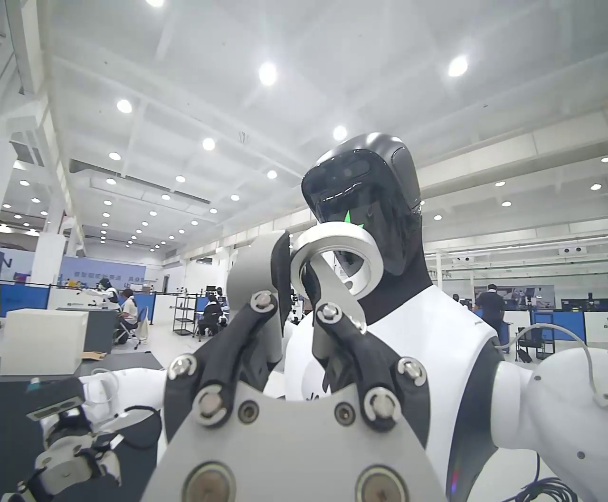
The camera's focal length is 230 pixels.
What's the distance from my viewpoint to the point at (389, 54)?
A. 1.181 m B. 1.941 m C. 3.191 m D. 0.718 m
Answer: C. 3.191 m
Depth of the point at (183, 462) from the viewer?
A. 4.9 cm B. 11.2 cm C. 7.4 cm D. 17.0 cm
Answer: A. 4.9 cm
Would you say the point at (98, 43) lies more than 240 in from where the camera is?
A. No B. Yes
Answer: A. No
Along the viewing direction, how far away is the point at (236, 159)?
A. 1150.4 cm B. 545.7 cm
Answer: B. 545.7 cm
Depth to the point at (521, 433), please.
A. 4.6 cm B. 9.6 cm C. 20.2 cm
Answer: C. 20.2 cm
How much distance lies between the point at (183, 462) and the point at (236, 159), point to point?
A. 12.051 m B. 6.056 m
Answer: B. 6.056 m
